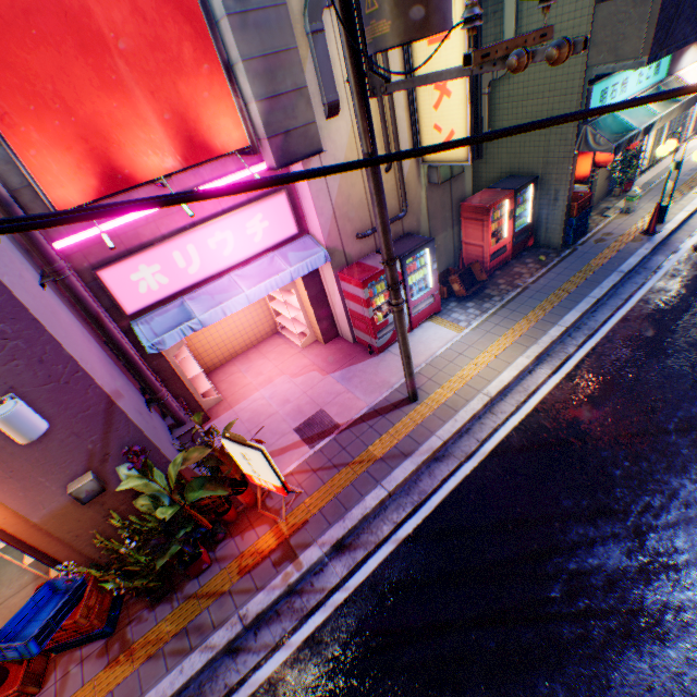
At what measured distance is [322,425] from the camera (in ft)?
24.0

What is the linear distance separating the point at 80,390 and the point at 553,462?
6978 millimetres

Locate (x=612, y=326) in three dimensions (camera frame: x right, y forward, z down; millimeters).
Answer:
(5950, 7852, -503)

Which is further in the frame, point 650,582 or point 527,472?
point 527,472

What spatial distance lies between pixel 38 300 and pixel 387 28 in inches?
187

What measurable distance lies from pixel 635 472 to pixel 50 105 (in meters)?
9.50

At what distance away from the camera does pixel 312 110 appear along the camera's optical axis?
5.93m

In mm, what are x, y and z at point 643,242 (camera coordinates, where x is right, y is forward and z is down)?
(8248, 9758, -2973)

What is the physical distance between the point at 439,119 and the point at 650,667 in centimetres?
886

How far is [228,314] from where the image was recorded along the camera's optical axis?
6766mm

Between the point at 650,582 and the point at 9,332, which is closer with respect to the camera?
the point at 9,332

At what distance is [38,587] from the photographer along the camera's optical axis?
5.16 metres

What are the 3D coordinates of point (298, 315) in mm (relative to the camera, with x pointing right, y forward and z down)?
(-1373, 9656, -920)

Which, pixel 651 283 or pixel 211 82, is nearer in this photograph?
pixel 211 82

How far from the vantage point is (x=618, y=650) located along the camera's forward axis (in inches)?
156

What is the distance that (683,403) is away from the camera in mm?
6047

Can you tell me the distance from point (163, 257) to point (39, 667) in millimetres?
6319

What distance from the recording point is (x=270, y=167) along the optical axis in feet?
20.0

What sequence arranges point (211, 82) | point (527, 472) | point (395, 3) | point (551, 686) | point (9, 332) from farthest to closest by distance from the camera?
1. point (527, 472)
2. point (211, 82)
3. point (551, 686)
4. point (9, 332)
5. point (395, 3)

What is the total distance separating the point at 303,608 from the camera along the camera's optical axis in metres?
5.00

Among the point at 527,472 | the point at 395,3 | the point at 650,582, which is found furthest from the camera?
the point at 527,472

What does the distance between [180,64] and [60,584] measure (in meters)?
7.72

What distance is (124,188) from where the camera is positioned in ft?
16.4
